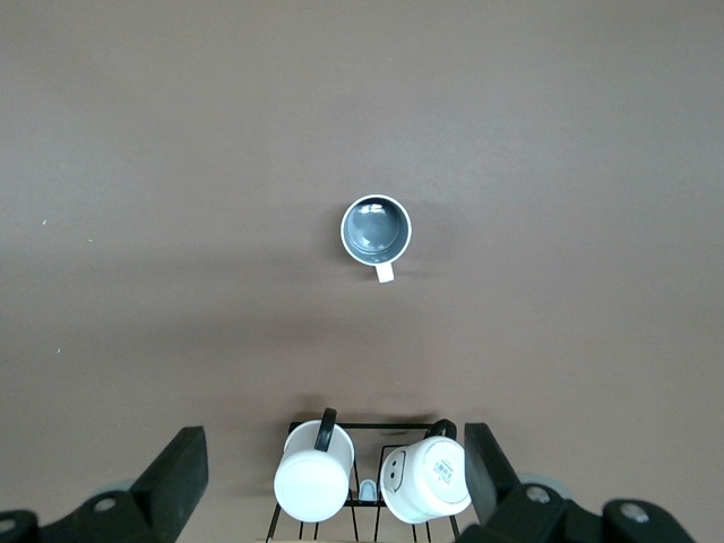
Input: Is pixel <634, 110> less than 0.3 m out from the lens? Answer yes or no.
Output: no
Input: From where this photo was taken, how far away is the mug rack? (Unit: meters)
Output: 0.616 m
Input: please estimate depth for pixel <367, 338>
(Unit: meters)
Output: 0.630 m
